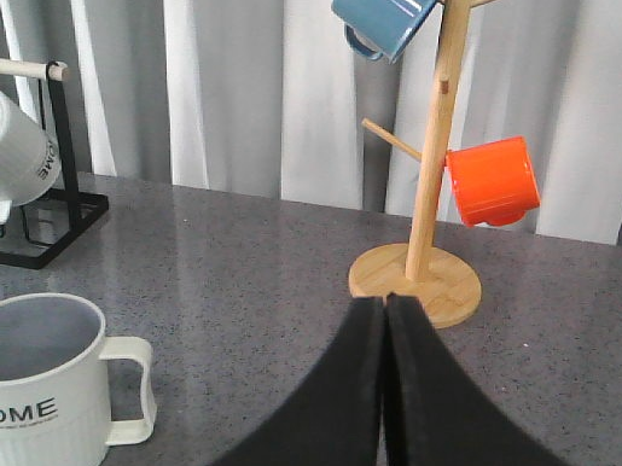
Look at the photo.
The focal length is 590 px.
<question>For horizontal centring in the photo, must the wooden mug tree travel left or right?</question>
<answer>Left.</answer>
<question>Suppose the fingers open to 0.14 m. Is the orange mug narrow enough to slip between them? Write 1 for yes and 0 for no.</question>
<answer>1</answer>
<question>in the photo, does the orange mug have to go down or up to get to the wooden mug tree?</question>
<answer>Down.</answer>
<question>Say right or left: which way should the orange mug move to be centred horizontally in this photo?</question>
<answer>Left.</answer>
